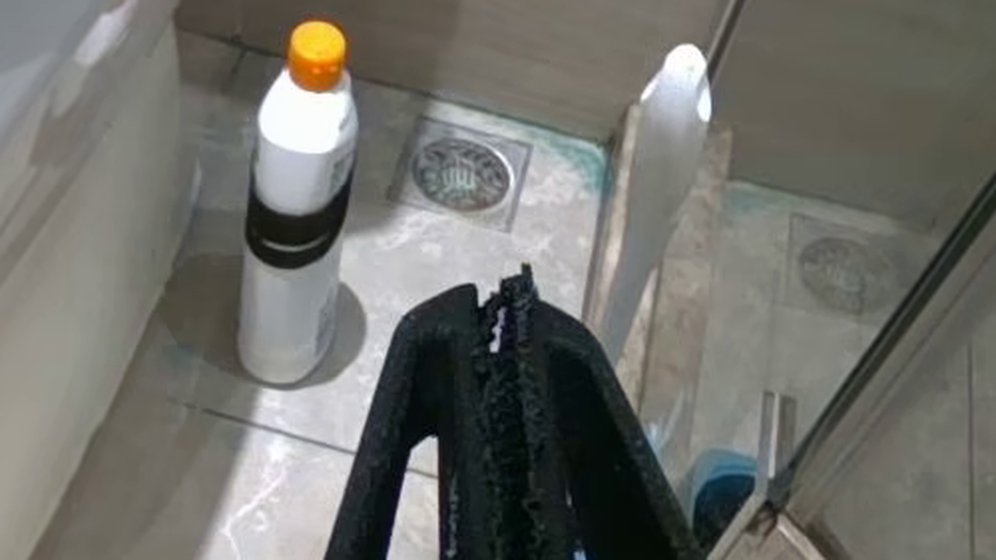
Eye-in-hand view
Question: If the camera were centred on the white bottle at (309, 110) and should pan to centre the floor drain, which pan direction would be an error, right or left?
Options: left | right
Answer: left

Question: Looking at the front of a transparency of this image, is the white bottle at (309, 110) on the left or right of the floor drain?
Options: left | right
Answer: left

Question: If the picture were flipped upside down, would the white bottle at (309, 110) be above the floor drain?
Options: yes | no
Answer: no

